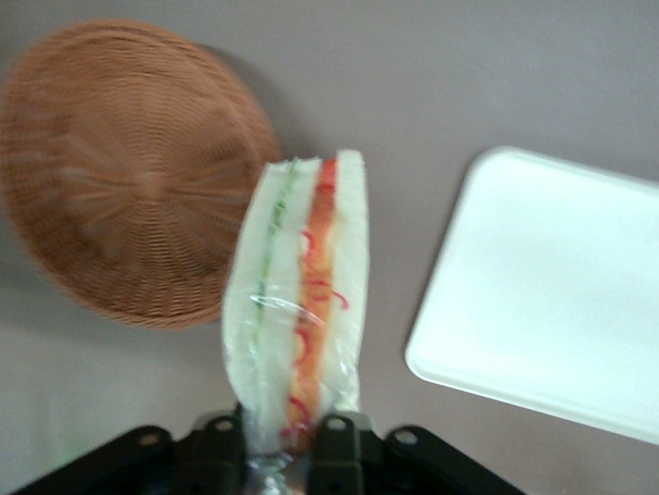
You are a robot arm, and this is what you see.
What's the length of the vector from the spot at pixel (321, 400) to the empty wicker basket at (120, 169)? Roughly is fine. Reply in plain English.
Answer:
It comes to 40 cm.
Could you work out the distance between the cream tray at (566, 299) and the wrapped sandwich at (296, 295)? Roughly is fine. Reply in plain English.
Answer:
Roughly 39 cm.
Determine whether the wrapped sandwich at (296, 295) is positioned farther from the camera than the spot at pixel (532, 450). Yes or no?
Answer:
no
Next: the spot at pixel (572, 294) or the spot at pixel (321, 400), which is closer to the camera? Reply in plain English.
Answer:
The nearer one is the spot at pixel (321, 400).
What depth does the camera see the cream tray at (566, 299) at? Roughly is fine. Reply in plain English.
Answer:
Around 43 cm.
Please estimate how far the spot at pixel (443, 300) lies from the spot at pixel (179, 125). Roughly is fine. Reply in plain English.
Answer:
Around 33 cm.
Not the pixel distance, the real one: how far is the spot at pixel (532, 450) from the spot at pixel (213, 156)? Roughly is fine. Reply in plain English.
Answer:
Close to 50 cm.
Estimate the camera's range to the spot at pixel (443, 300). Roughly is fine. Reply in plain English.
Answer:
45 cm from the camera.
